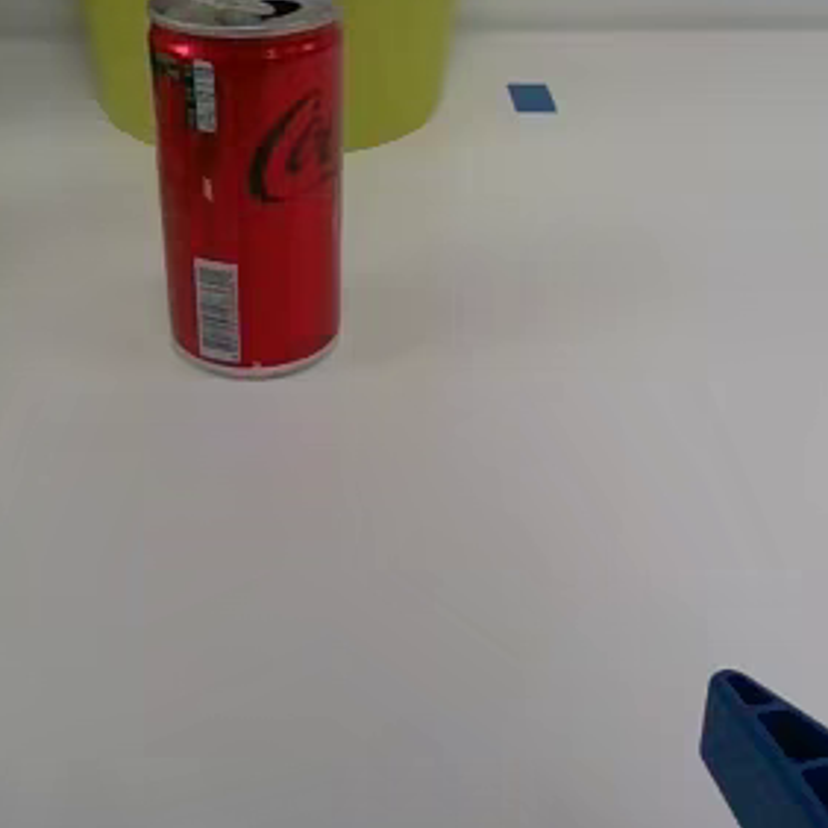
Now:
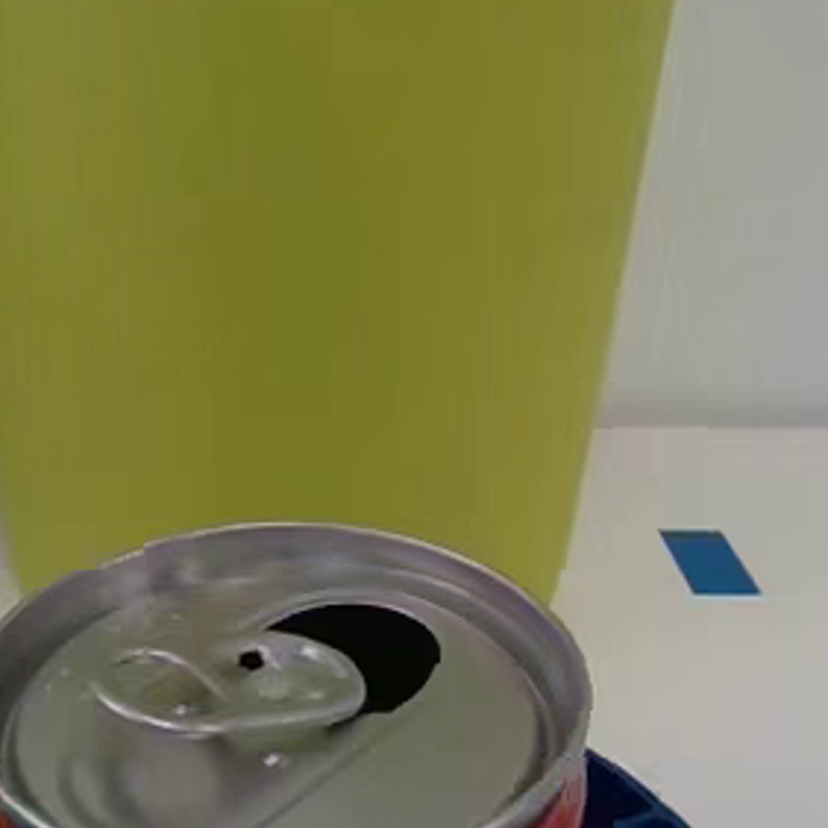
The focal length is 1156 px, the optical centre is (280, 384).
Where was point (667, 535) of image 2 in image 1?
[511, 86]
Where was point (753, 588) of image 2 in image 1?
[553, 109]
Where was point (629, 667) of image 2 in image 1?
[469, 145]
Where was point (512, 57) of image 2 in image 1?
out of view
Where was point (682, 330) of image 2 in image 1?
out of view
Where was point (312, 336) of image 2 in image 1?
out of view
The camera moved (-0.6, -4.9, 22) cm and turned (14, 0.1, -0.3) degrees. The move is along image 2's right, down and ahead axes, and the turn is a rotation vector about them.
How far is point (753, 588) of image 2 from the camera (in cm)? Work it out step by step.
Same point in image 1: (553, 109)
Lens distortion: small
Without the rotation = (553, 109) rotated by (-14, -0.1, 0.3) degrees = (544, 398)
Disparity in x = 544 - 753 = -209 px
Pixels from centre = 544 - 280 = 264 px
Depth = (focal length * move right - pixels from centre * move ahead) / disparity = (1156 * (-0.6) - 264 * 22) / (-209) = (-693.6 - 5808) / (-209) = -6501.6 / (-209) = 31.1 cm
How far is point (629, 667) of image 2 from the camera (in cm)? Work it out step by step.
Same point in image 1: (469, 145)
Lens distortion: small
Without the rotation = (469, 145) rotated by (-14, -0.1, 0.3) degrees = (464, 432)
Disparity in y = 432 - 667 = -235 px
Pixels from centre = 432 - 384 = 48 px
Depth = (focal length * move down - pixels from centre * move ahead) / disparity = (1156 * (-4.9) - 48 * 22) / (-235) = (-5664.4 - 1056) / (-235) = -6720.4 / (-235) = 28.6 cm
